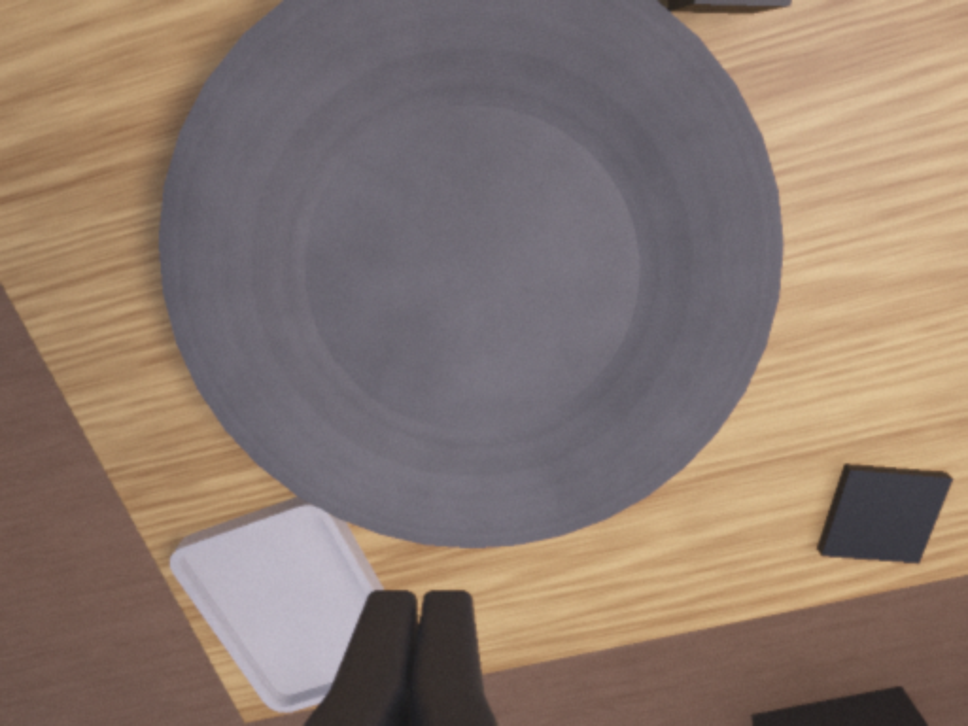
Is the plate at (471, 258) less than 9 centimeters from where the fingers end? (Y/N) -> N.
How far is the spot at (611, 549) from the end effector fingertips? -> It's 24.1 centimeters.
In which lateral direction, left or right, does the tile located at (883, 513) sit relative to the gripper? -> Right for the tile located at (883, 513).
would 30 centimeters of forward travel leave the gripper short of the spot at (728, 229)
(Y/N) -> N.
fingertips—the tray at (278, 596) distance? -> Estimated at 26.0 centimeters.
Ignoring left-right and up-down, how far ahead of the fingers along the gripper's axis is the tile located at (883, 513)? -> 18.9 centimeters or so.
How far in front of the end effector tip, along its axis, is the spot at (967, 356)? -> 19.5 centimeters in the pointing direction.
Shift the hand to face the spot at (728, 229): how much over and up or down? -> 9.6 centimeters right and 2.6 centimeters up, roughly.
